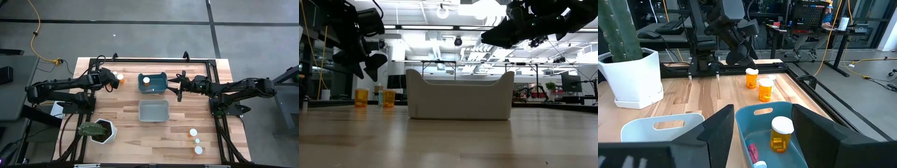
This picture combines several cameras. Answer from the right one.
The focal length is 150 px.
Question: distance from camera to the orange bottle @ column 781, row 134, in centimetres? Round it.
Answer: 30 cm.

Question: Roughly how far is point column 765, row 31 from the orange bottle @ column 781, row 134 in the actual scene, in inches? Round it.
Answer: 137 in.

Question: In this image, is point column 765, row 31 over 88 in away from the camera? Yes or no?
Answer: Yes.

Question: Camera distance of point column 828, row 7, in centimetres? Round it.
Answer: 227 cm.

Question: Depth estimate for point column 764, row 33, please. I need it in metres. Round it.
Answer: 3.52 m.

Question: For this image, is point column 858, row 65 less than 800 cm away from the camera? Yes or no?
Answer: Yes.

